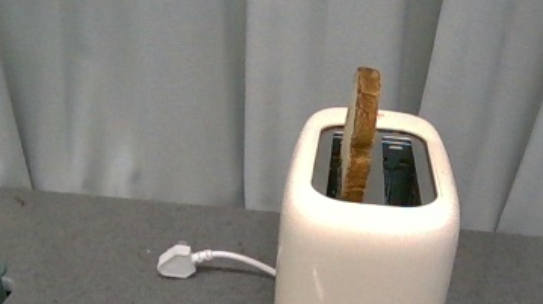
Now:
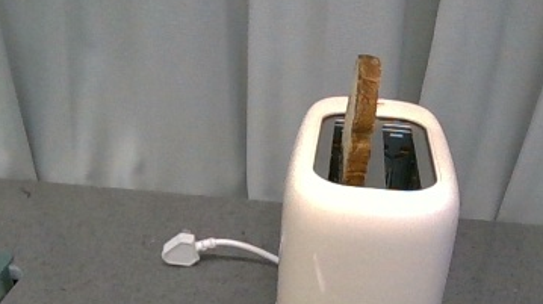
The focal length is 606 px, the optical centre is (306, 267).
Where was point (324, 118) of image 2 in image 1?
[322, 130]
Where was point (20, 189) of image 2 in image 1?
[14, 198]
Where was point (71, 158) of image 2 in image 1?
[67, 166]
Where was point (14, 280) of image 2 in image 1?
[7, 292]
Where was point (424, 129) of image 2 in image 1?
[424, 141]
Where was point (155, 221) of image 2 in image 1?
[150, 231]
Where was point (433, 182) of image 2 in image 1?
[433, 197]
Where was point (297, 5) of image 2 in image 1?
[295, 14]
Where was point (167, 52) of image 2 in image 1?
[163, 60]
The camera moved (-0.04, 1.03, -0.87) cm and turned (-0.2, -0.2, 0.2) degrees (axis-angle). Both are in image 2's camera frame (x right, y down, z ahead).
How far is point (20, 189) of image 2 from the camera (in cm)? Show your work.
Match in image 1: (14, 198)
Lens distortion: small
Without the rotation = (14, 198) rotated by (0.2, 0.2, -0.2) degrees = (16, 197)
Disparity in y = 197 - 189 = 8 px, too small to triangulate
Estimated depth ≈ 74.3 cm
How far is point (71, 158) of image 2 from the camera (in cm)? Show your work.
Match in image 1: (67, 166)
Lens distortion: small
Without the rotation = (67, 166) rotated by (0.2, 0.2, -0.2) degrees = (69, 165)
Disparity in y = 165 - 158 = 7 px, too small to triangulate
Estimated depth ≈ 75.3 cm
